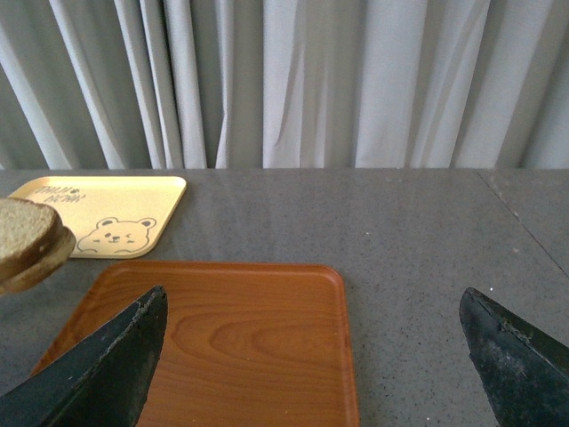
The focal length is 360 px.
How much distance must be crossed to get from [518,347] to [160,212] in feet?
1.868

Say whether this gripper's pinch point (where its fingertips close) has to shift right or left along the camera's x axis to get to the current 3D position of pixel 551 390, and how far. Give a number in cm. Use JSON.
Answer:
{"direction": "right", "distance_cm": 4.5}

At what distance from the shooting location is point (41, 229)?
1.227ft

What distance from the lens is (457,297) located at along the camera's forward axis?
0.418m

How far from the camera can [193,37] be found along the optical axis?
0.588 meters

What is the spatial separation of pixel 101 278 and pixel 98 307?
0.146 ft

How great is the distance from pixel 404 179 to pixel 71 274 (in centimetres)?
56.9

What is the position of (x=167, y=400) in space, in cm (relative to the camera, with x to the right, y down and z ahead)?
(-10.6, 16.5, 31.8)

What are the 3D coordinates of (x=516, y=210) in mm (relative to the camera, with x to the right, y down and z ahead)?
(381, -12, 576)

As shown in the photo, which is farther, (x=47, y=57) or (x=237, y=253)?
(x=47, y=57)

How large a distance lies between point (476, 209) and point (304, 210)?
0.284 meters

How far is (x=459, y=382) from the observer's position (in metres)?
0.331

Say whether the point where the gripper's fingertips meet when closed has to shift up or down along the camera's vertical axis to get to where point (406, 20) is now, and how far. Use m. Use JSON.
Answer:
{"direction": "up", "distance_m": 0.321}

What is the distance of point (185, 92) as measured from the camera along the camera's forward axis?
62.7cm

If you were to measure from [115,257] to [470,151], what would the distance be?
2.098 feet

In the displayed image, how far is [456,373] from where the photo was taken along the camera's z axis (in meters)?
0.339

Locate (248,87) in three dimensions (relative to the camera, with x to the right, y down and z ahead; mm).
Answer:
(-66, -236, 639)

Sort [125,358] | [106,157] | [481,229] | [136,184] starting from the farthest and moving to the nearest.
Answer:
1. [106,157]
2. [136,184]
3. [481,229]
4. [125,358]

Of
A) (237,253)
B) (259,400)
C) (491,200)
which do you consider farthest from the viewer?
(491,200)

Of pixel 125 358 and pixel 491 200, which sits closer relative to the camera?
pixel 125 358

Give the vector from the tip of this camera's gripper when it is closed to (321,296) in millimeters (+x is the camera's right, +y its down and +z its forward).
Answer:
(36, 71, 322)

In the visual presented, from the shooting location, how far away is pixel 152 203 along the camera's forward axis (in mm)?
608

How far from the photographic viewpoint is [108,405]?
0.071 m

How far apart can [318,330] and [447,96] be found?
1.502 feet

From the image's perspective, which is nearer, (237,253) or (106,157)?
(237,253)

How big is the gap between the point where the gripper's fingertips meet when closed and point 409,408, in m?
0.276

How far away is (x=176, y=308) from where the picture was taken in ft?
1.342
